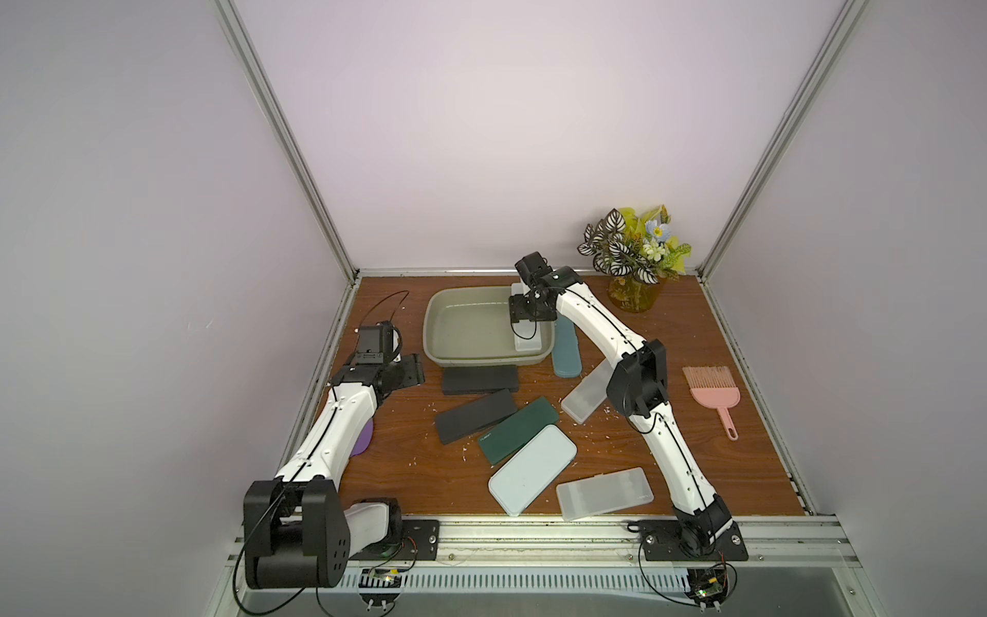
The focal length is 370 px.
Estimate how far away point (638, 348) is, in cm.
64.0
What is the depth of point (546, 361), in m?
1.012
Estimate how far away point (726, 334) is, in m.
1.129
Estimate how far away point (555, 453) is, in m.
0.838
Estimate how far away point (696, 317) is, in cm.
113.7
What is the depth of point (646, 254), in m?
0.953
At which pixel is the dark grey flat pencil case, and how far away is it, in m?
(475, 379), 0.987 m
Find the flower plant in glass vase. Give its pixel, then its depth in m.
(638, 257), 0.921 m
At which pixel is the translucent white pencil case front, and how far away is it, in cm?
(610, 491), 79.9 cm
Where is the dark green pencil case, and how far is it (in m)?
(517, 429), 0.884 m
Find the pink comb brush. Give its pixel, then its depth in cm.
(711, 387), 96.3 cm
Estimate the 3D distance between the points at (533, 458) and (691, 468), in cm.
32.6
